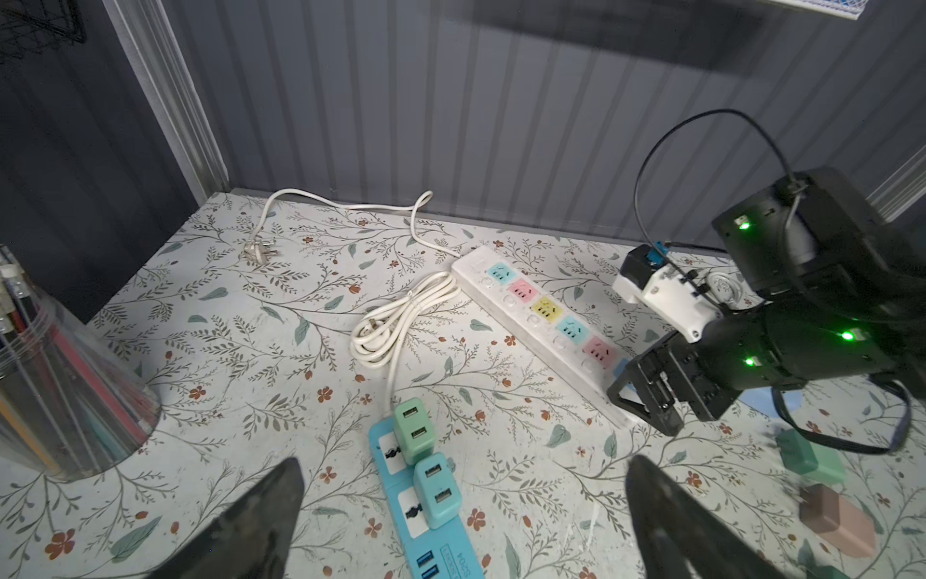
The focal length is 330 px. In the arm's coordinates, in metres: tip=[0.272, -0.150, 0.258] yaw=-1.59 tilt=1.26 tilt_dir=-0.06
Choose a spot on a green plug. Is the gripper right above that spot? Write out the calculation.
Green plug: at (411, 431)
Where the gripper would land: below the picture
Error right in the picture: about -0.018 m
Error up in the picture: about 0.086 m
Picture right, in the arm's axes = (cos(yaw), sin(yaw)) = (cos(-1.59), sin(-1.59)) = (-0.019, -1.000)
Picture up, in the arm's axes = (-sin(yaw), cos(yaw)) = (1.000, -0.019)
Move = error right * picture right + error up * picture up = -0.018 * (-0.019, -1.000) + 0.086 * (1.000, -0.019) = (0.086, 0.016) m
Target = tip + move = (0.272, -0.150) + (0.086, 0.016) = (0.358, -0.134) m
Length of the move = sqrt(0.086^2 + 0.016^2) = 0.087 m
Lined up (within 0.02 m)? 0.087 >= 0.02, so no
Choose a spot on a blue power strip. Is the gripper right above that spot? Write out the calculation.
Blue power strip: at (451, 554)
Where the gripper would land: below the picture
Error right in the picture: about 0.023 m
Error up in the picture: about 0.015 m
Picture right, in the arm's axes = (cos(yaw), sin(yaw)) = (cos(-1.59), sin(-1.59)) = (-0.019, -1.000)
Picture up, in the arm's axes = (-sin(yaw), cos(yaw)) = (1.000, -0.019)
Move = error right * picture right + error up * picture up = 0.023 * (-0.019, -1.000) + 0.015 * (1.000, -0.019) = (0.015, -0.023) m
Target = tip + move = (0.272, -0.150) + (0.015, -0.023) = (0.287, -0.173) m
Length of the move = sqrt(0.015^2 + (-0.023)^2) = 0.027 m
Lined up (within 0.02 m)? 0.027 >= 0.02, so no
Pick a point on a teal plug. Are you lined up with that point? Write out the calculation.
Teal plug: at (437, 489)
Where the gripper would land: below the picture
Error right in the picture: about 0.005 m
Error up in the picture: about 0.046 m
Picture right, in the arm's axes = (cos(yaw), sin(yaw)) = (cos(-1.59), sin(-1.59)) = (-0.019, -1.000)
Picture up, in the arm's axes = (-sin(yaw), cos(yaw)) = (1.000, -0.019)
Move = error right * picture right + error up * picture up = 0.005 * (-0.019, -1.000) + 0.046 * (1.000, -0.019) = (0.046, -0.006) m
Target = tip + move = (0.272, -0.150) + (0.046, -0.006) = (0.318, -0.156) m
Length of the move = sqrt(0.046^2 + (-0.006)^2) = 0.046 m
Lined up (within 0.02 m)? 0.046 >= 0.02, so no
